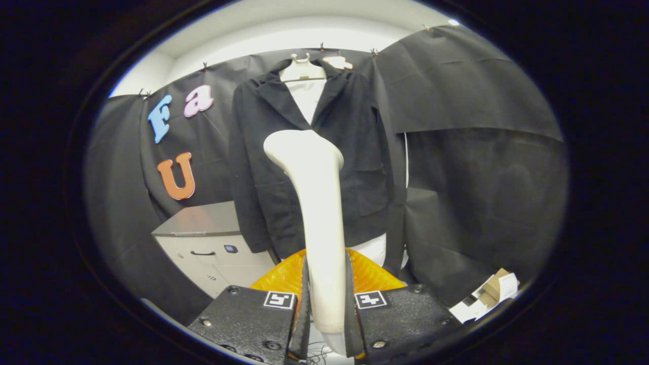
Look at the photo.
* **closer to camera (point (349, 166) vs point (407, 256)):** point (349, 166)
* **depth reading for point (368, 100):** 16 inches
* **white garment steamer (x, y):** (317, 202)
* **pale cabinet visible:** true
